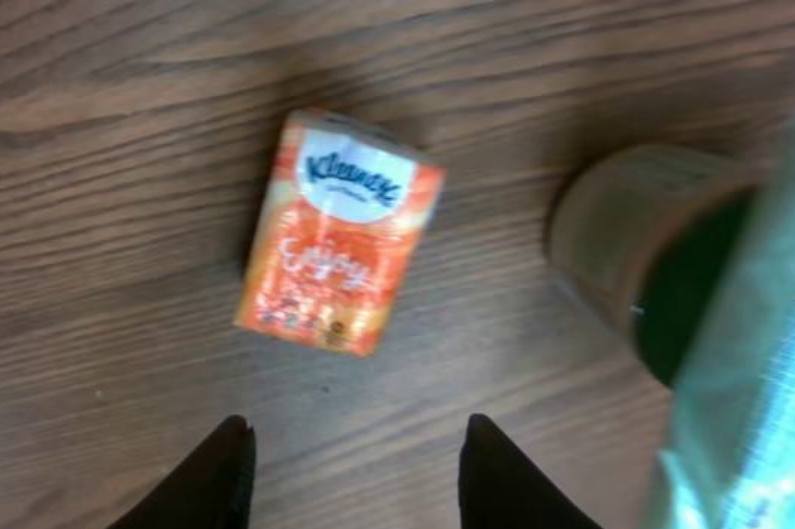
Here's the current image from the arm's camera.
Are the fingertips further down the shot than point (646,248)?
Yes.
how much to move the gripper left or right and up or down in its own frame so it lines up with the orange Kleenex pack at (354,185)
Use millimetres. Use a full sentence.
To center the orange Kleenex pack at (354,185) on the tool axis, the gripper moves 2mm right and 30mm up.
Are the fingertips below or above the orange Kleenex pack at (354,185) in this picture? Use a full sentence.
The fingertips appear below the orange Kleenex pack at (354,185) in the picture.
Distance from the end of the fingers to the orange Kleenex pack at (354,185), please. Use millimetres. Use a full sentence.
The orange Kleenex pack at (354,185) is located 80mm from the end effector's fingertips.
